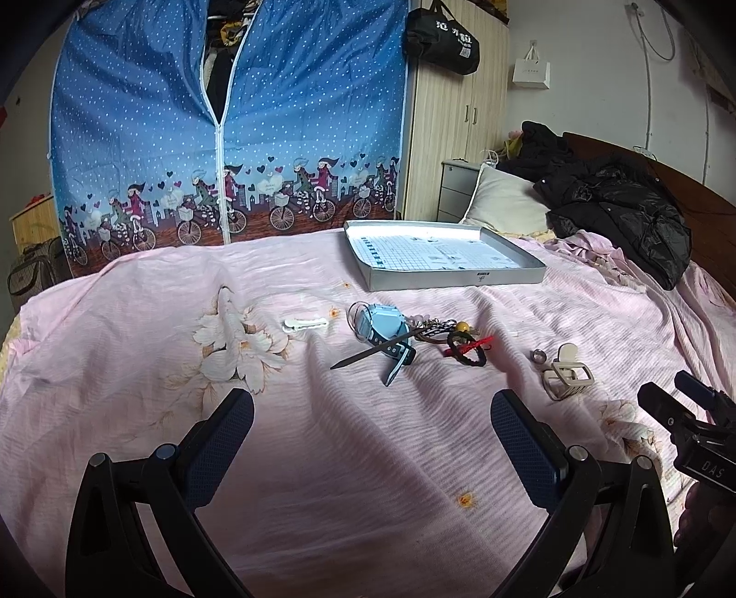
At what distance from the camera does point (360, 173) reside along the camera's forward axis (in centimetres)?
107.1

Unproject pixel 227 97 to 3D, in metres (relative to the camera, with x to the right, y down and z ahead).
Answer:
(-0.510, -0.761, 0.699)

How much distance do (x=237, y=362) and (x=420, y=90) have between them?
1381 millimetres

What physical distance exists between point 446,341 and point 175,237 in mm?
1022

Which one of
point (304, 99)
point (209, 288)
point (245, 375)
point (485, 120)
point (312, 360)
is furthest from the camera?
point (485, 120)

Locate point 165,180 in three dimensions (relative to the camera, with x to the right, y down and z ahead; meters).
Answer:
(-0.717, -0.457, 0.721)

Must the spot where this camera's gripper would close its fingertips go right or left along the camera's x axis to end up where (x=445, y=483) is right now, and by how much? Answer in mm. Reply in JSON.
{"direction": "right", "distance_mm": 50}

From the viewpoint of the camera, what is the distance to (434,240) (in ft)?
2.001

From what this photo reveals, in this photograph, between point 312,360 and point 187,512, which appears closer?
point 187,512

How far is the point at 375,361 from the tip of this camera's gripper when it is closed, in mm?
164

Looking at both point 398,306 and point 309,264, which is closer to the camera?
point 398,306

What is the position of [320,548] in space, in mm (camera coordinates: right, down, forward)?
(-27, 129, 112)

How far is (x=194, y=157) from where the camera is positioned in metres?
0.733

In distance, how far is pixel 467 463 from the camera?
0.169m

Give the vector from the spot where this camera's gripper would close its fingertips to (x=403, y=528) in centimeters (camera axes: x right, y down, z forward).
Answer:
(1.9, 8.4, -1.1)

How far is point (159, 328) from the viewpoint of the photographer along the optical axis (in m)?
0.276

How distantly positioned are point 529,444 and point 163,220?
3.744 feet

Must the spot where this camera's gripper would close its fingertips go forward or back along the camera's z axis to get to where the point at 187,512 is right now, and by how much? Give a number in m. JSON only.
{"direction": "back", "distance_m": 0.090}

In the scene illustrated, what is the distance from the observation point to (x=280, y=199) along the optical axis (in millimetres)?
973

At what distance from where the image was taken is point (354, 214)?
1.177m

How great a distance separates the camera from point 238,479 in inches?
6.32

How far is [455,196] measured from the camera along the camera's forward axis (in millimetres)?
1289

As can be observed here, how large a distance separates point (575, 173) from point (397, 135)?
772 mm

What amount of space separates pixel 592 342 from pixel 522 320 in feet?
0.394

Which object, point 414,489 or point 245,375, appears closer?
point 414,489

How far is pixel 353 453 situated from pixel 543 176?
3.544ft

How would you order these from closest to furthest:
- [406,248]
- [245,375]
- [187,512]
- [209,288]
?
1. [187,512]
2. [245,375]
3. [209,288]
4. [406,248]
